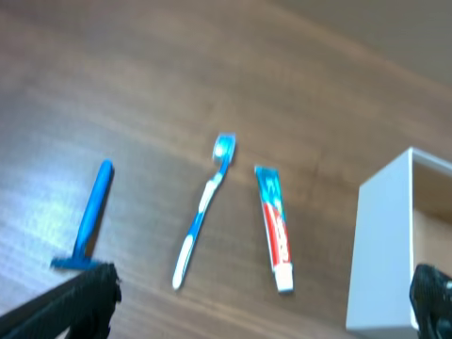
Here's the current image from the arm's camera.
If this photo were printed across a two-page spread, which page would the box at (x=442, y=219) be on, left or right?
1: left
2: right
2
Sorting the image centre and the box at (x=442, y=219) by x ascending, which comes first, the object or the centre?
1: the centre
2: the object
1
